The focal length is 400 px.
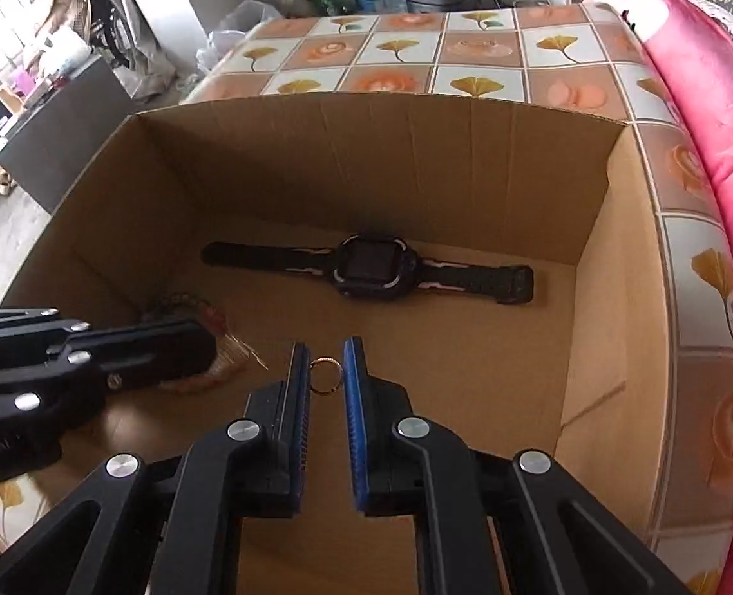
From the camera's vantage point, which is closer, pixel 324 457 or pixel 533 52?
pixel 324 457

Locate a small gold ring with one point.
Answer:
(325, 375)

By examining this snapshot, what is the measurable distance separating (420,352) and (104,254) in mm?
215

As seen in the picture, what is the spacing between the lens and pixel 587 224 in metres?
0.196

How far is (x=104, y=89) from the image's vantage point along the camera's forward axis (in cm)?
105.3

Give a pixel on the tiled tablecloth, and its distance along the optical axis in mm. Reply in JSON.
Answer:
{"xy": [456, 46], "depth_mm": 389}

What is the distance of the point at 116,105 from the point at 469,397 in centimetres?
154.0

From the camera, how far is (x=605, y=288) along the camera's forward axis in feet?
0.526

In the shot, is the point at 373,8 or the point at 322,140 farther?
the point at 373,8

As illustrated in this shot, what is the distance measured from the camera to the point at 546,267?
234mm

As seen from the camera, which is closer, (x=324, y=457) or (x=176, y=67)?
(x=324, y=457)

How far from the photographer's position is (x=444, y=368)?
219 millimetres

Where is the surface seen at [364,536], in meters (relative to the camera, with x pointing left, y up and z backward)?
(-0.002, -0.126, -0.182)

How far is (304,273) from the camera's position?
26.3 centimetres

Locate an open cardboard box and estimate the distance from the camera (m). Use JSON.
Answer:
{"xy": [624, 283], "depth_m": 0.133}

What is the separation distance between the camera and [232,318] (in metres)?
0.259

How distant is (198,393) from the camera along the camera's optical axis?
236 mm

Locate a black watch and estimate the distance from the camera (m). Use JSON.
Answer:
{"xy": [366, 265], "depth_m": 0.243}

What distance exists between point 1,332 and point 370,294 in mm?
196

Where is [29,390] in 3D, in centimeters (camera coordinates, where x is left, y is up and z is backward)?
(8.9, -2.8, -7.6)

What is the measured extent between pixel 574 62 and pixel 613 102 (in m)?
0.080
